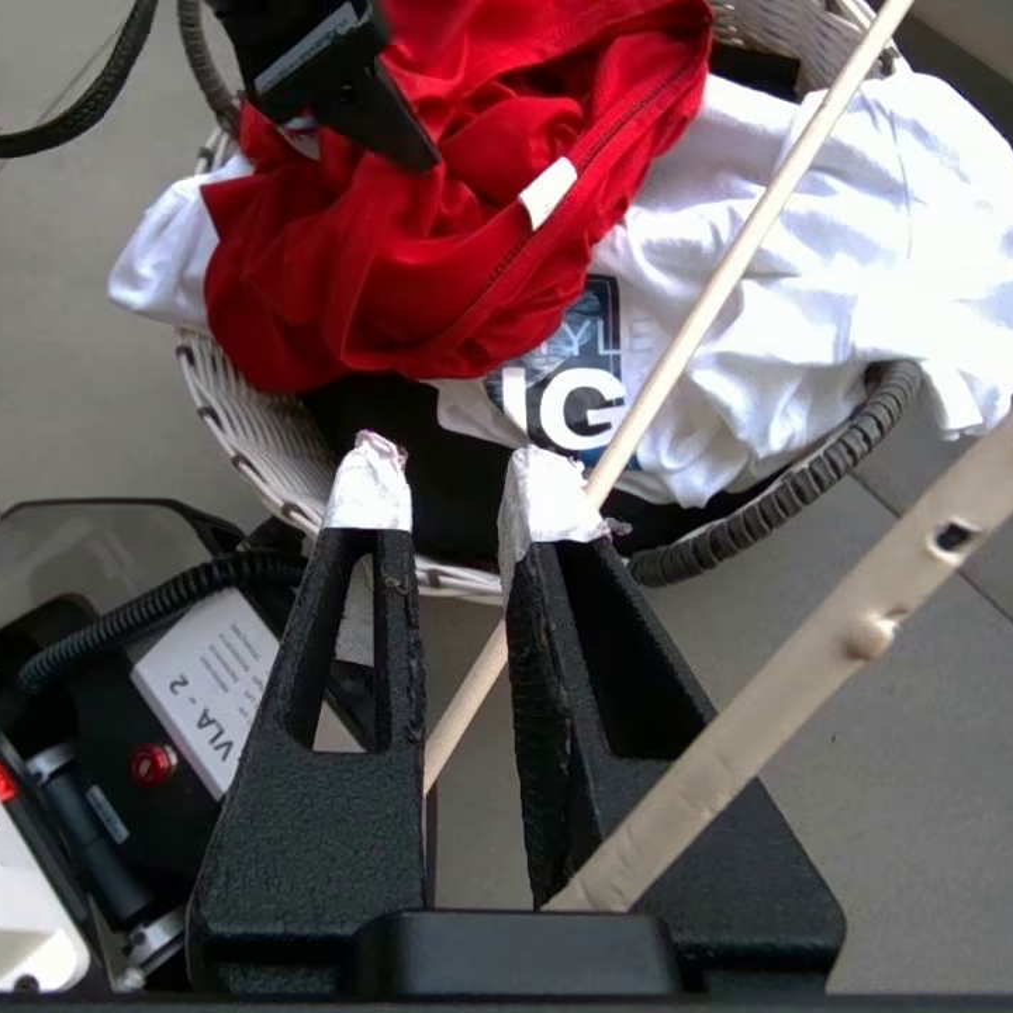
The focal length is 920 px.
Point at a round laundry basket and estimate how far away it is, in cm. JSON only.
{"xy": [265, 427], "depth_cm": 51.9}
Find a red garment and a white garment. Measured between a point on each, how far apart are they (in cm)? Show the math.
Red garment: pixel (383, 269), depth ≈ 37.4 cm
White garment: pixel (902, 265), depth ≈ 34.8 cm
Gap in the image plane ≈ 19.8 cm
Depth gap = 37.4 - 34.8 = 2.6 cm
Distance = √(gap in the image plane² + depth gap²) = √(19.8² + 2.6²) = 20.0 cm
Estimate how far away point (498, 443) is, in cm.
44.0
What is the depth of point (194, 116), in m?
0.928
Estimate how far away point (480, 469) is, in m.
0.445
